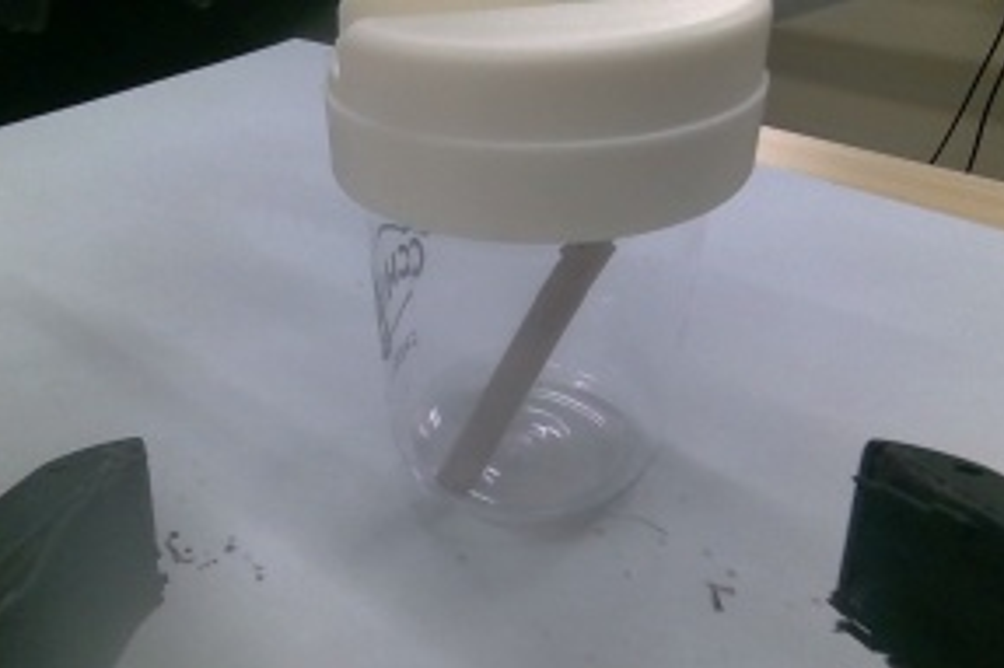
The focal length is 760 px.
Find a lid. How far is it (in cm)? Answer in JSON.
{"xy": [547, 120], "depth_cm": 11.3}
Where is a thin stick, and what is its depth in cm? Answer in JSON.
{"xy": [529, 340], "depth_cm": 15.5}
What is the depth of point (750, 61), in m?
0.120
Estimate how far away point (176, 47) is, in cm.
87.3
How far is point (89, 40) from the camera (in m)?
0.823
